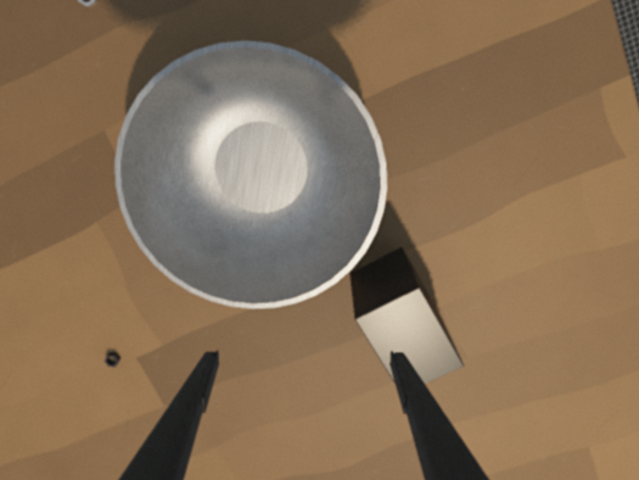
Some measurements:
Q: Compare the bowl located at 251,174 with the surface at 365,409: which one is closer to the camera?
A: The bowl located at 251,174
Q: Compare the block located at 402,317 with the surface at 41,362: which one is closer to the camera?
A: The block located at 402,317
Q: Compare the nut located at 112,362 with the surface at 282,24: which one is closer to the camera?
A: The surface at 282,24
Q: Compare the surface at 67,202 with the surface at 561,1: which one is closer to the camera?
A: The surface at 561,1
Q: i need the depth for the surface at 532,139
[centimeters]
A: 29.4cm
Q: Give the depth of the surface at 194,148 relative to the camera. [centimeters]
A: 29.0cm
